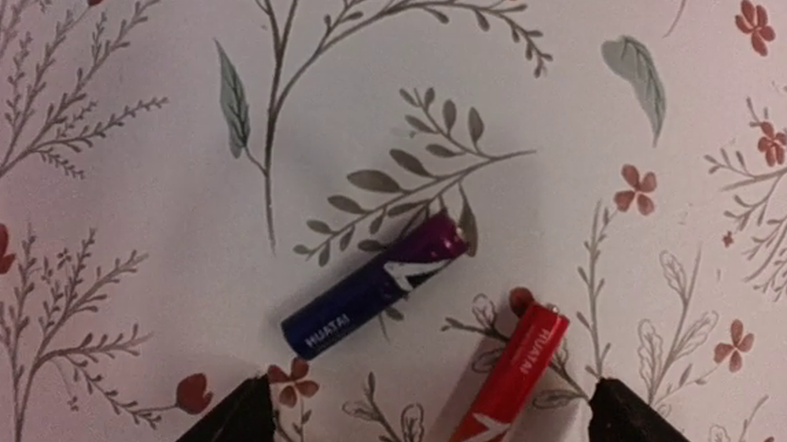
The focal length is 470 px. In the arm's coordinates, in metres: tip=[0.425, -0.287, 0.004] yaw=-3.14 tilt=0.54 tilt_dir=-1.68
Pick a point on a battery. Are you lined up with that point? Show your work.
Battery: at (507, 389)
Going straight down, the gripper lands at: (431, 398)
Offset right in the image ≈ 0.016 m
Offset up in the image ≈ 0.005 m
Image right, in the arm's axes = (cos(yaw), sin(yaw)) = (cos(-3.14), sin(-3.14)) = (-1.000, -0.002)
Image up, in the arm's axes = (-sin(yaw), cos(yaw)) = (0.002, -1.000)
Move = offset right × image right + offset up × image up = 0.016 × (-1.000, -0.002) + 0.005 × (0.002, -1.000) = (-0.016, -0.005) m
Goal = tip + move = (0.425, -0.287) + (-0.016, -0.005) = (0.409, -0.292) m
Distance to move = √((-0.016)² + (-0.005)²) = 0.017 m
Lined up (within 0.02 m)? 0.017 < 0.02, so yes
